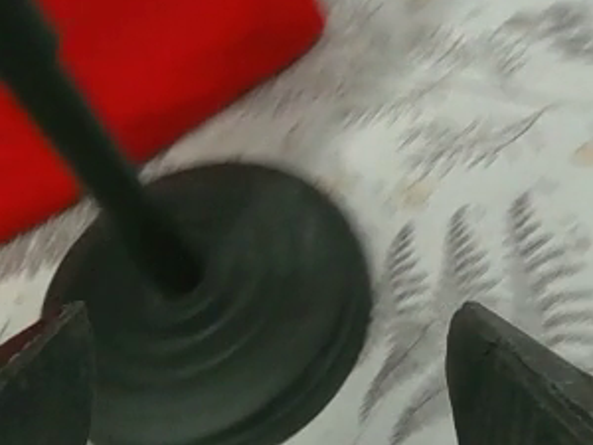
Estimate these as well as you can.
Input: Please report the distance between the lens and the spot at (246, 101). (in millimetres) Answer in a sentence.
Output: Along the camera's viewing axis, the spot at (246, 101) is 338 millimetres out.
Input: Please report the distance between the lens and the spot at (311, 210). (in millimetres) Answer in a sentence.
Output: Along the camera's viewing axis, the spot at (311, 210) is 270 millimetres out.
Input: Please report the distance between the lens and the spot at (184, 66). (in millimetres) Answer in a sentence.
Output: Along the camera's viewing axis, the spot at (184, 66) is 321 millimetres out.
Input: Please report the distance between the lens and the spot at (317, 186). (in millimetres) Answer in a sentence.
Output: Along the camera's viewing axis, the spot at (317, 186) is 281 millimetres out.
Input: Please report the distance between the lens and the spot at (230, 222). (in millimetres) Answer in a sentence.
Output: Along the camera's viewing axis, the spot at (230, 222) is 273 millimetres out.
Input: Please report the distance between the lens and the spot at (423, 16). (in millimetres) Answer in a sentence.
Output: Along the camera's viewing axis, the spot at (423, 16) is 338 millimetres out.
